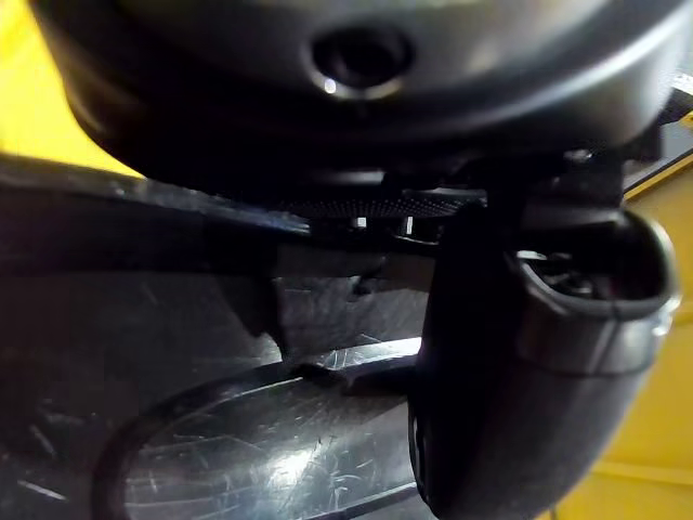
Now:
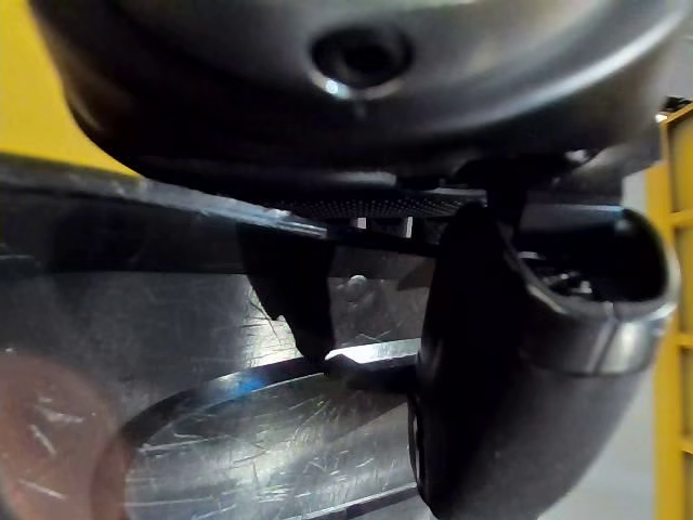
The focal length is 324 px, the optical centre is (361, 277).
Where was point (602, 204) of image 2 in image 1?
on the gripper
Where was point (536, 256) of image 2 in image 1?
on the gripper
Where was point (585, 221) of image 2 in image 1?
on the gripper
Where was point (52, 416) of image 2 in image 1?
moved
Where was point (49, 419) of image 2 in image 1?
moved
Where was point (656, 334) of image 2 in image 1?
on the gripper
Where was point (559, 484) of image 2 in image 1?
on the gripper
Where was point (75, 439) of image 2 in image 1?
moved
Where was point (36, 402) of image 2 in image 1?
moved
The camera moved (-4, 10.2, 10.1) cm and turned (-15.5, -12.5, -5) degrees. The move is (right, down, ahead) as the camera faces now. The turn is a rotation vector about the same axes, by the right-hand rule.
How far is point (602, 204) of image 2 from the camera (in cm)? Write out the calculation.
Same point in image 1: it moves with the camera, so can't triangulate
Estimated depth ≈ 5.3 cm
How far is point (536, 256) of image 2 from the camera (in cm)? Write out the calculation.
Same point in image 1: it moves with the camera, so can't triangulate
Estimated depth ≈ 5.5 cm
